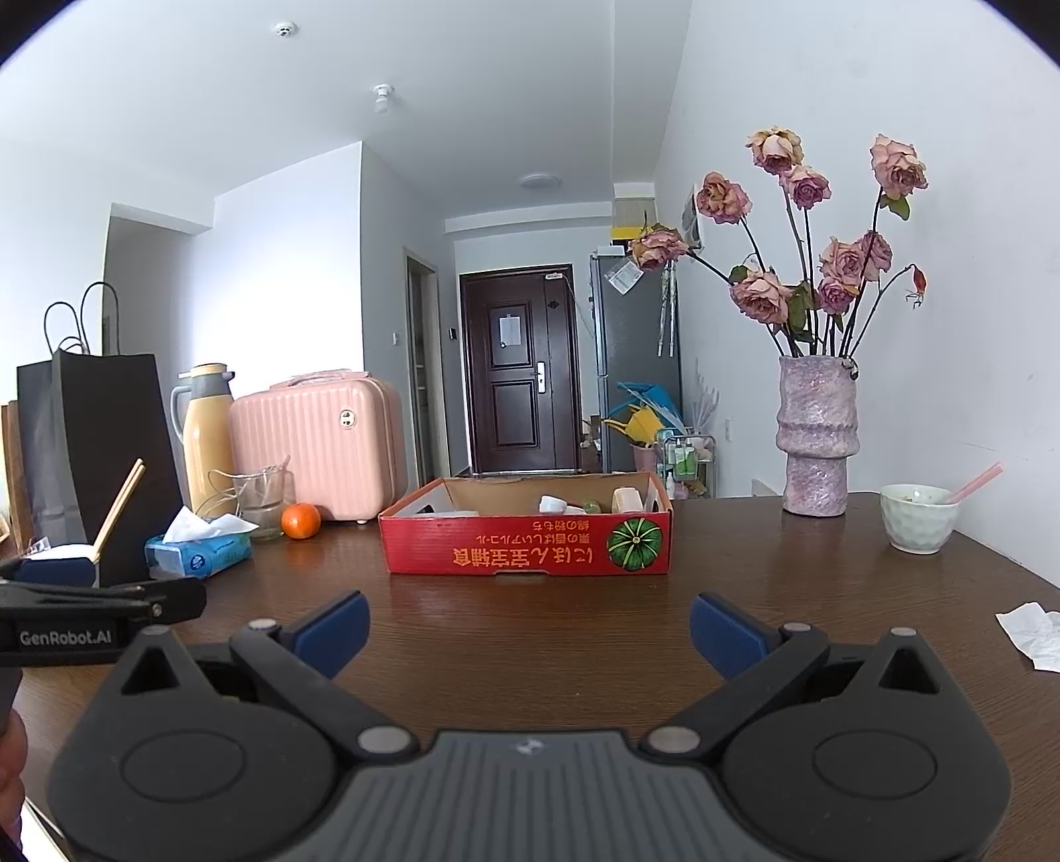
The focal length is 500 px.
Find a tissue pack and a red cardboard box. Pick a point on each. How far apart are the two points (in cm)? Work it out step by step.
Tissue pack: at (200, 557), depth ≈ 53.1 cm
Red cardboard box: at (505, 537), depth ≈ 52.9 cm
Offset in the image plane ≈ 40.4 cm
Depth offset = 53.1 - 52.9 = 0.2 cm
Total distance = √(offset in the image plane² + depth offset²) = √(40.4² + 0.2²) = 40.4 cm
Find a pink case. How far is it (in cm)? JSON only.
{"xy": [336, 423], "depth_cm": 74.1}
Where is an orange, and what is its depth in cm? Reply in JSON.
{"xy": [299, 522], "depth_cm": 70.1}
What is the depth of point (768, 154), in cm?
47.8
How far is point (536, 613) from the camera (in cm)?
45.2
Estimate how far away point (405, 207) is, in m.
3.462
